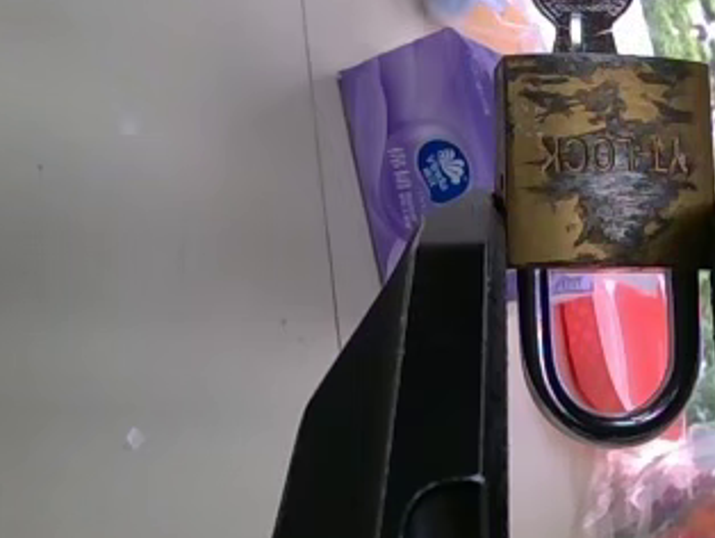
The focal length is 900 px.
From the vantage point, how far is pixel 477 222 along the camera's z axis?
0.300ft

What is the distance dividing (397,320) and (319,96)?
280 millimetres

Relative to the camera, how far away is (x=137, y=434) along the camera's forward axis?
22.6 centimetres

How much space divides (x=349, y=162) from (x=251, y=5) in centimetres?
7.2

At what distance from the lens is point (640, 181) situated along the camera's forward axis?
0.10 meters

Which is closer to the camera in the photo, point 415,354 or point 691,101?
point 415,354

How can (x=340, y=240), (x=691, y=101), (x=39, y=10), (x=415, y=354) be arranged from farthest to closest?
1. (x=340, y=240)
2. (x=39, y=10)
3. (x=691, y=101)
4. (x=415, y=354)

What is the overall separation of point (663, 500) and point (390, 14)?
0.25 metres

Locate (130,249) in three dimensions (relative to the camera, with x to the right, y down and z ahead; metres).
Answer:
(-0.057, -0.005, 0.237)

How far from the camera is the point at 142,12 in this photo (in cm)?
26.2

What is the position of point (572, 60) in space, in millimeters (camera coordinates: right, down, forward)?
(24, -23, 96)

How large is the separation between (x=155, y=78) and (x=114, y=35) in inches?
0.69

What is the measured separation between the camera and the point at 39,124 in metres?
0.22

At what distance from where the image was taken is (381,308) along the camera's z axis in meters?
0.08

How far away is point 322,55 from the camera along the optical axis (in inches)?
13.82

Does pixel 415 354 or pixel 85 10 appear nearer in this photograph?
pixel 415 354

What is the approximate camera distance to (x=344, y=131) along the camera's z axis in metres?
0.35

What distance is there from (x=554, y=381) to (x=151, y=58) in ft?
0.62

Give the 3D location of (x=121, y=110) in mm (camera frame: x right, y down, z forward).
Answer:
(-63, -43, 245)

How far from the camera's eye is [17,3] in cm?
22.1

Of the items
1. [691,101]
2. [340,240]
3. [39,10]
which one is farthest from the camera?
[340,240]

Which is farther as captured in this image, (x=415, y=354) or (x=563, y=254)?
(x=563, y=254)
